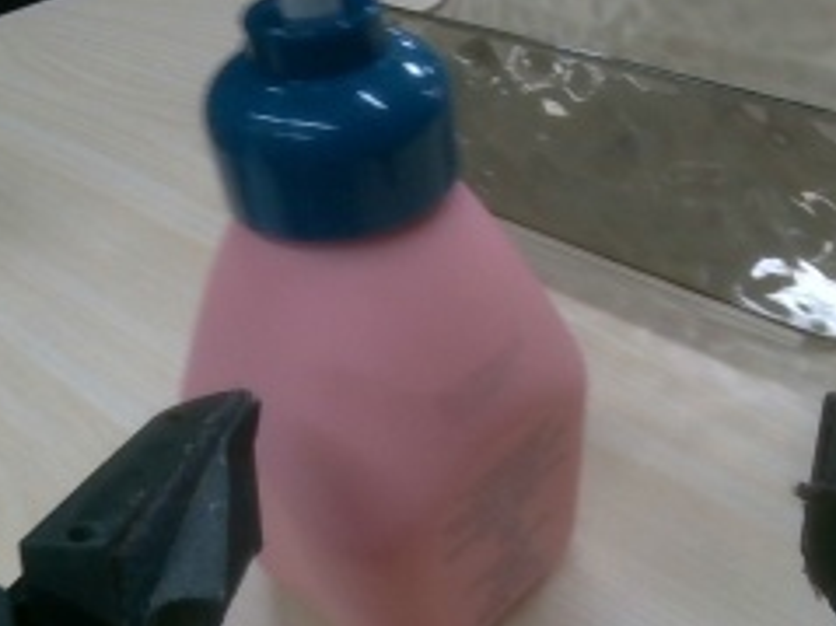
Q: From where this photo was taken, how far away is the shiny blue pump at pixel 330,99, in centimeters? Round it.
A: Approximately 10 cm.
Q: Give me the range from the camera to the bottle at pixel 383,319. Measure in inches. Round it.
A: Approximately 5 in.
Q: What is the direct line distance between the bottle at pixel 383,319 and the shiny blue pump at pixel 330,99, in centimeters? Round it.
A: Approximately 3 cm.
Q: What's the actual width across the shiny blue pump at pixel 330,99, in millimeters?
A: Approximately 35 mm.
